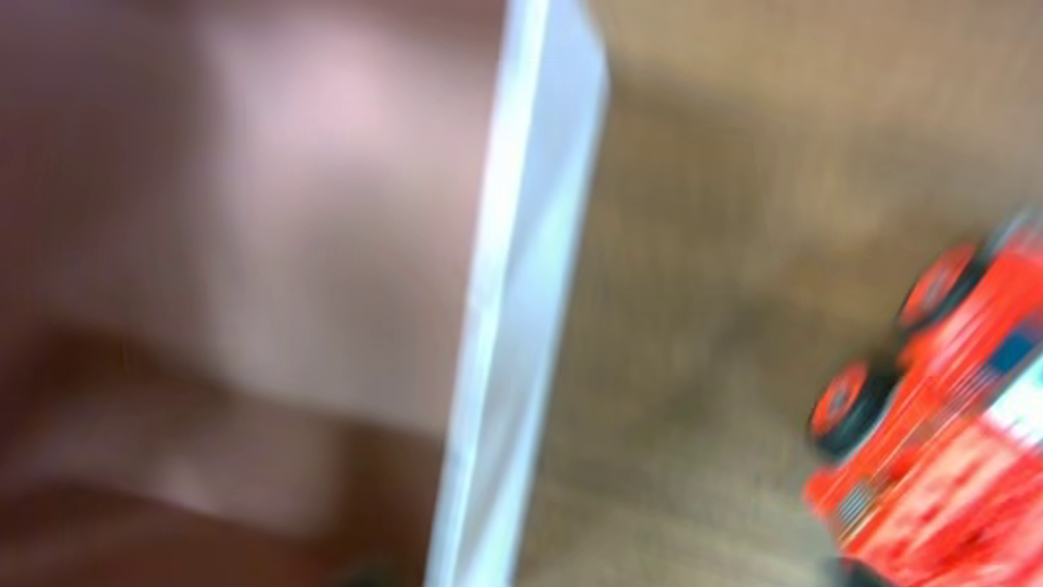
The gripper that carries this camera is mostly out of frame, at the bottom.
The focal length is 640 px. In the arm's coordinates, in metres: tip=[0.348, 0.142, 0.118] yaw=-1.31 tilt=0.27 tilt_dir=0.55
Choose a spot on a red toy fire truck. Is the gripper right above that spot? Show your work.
Red toy fire truck: pixel (1008, 438)
Spot straight below the gripper: (650, 390)
Offset right in the image ~ 0.082 m
Offset up in the image ~ 0.008 m (measured in the arm's xy plane; from this camera angle, the point appears below the landing spot)
Image right, in the arm's axes = (cos(yaw), sin(yaw)) = (cos(-1.31), sin(-1.31)) = (0.258, -0.966)
Image up, in the arm's axes = (-sin(yaw), cos(yaw)) = (0.966, 0.258)
Move = offset right * image right + offset up * image up = 0.082 * (0.258, -0.966) + 0.008 * (0.966, 0.258) = (0.029, -0.077) m
Target = tip + move = (0.348, 0.142) + (0.029, -0.077) = (0.377, 0.065) m
Length of the move = sqrt(0.029**2 + (-0.077)**2) = 0.082 m
Lined up (within 0.02 m)? 0.082 >= 0.02, so no
